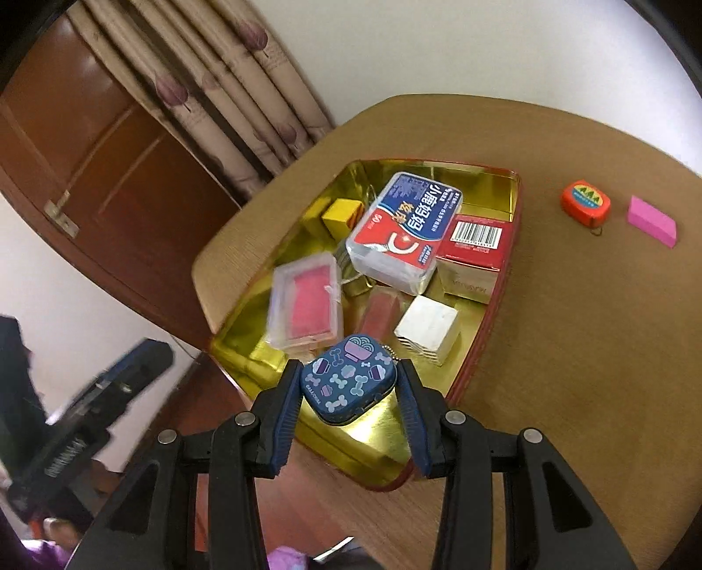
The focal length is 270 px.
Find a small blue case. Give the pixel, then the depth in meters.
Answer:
(348, 384), 0.102 meters

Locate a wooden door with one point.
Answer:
(83, 145)

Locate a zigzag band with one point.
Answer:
[428, 329]

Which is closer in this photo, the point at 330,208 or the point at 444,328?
the point at 444,328

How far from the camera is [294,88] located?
0.711 m

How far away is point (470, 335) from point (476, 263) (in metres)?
0.053

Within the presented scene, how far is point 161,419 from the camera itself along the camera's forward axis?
1.161 meters

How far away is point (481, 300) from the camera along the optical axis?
0.593 ft

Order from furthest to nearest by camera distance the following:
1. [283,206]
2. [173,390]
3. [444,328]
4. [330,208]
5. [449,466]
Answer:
[173,390]
[283,206]
[330,208]
[444,328]
[449,466]

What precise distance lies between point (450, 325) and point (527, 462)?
115 millimetres

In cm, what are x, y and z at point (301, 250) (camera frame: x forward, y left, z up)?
(25.4, 4.3, 4.6)

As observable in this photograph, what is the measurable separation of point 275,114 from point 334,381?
38.23 inches

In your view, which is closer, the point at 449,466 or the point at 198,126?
the point at 449,466

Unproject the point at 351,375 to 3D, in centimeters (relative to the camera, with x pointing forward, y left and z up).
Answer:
(10.4, -0.2, -3.1)

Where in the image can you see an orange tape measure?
[586,200]

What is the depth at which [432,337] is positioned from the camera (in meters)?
0.162

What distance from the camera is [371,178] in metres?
0.269

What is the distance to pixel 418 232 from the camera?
184 mm

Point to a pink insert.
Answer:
[306,302]

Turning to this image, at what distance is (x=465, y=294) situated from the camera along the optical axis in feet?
0.610

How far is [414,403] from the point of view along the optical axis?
0.085m

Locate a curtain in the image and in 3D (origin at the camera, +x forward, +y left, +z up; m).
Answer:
(228, 83), at (0.627, 0.392, 0.715)

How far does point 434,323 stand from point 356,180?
182mm
